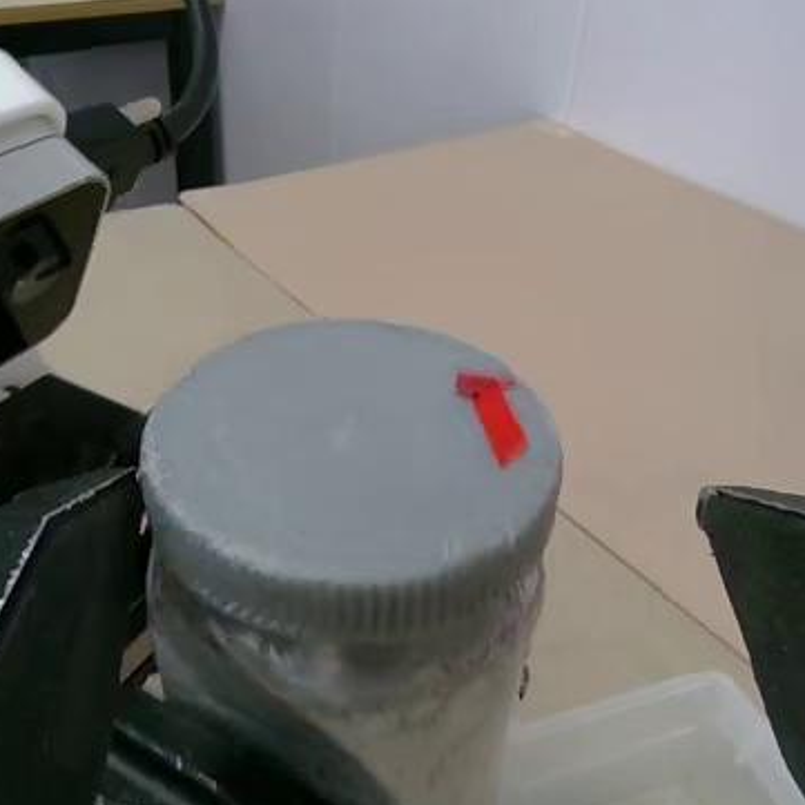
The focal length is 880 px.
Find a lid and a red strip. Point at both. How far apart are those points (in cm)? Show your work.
Lid: pixel (328, 489), depth ≈ 8.9 cm
Red strip: pixel (507, 440), depth ≈ 9.6 cm
Difference across the image ≈ 2.0 cm
Depth difference = 9.6 − 8.9 = 0.7 cm
Total distance = √(difference across the image² + depth difference²) = √(2.0² + 0.7²) = 2.1 cm
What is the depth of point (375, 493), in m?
0.09
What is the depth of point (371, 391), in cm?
10.2
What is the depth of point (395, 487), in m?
0.09
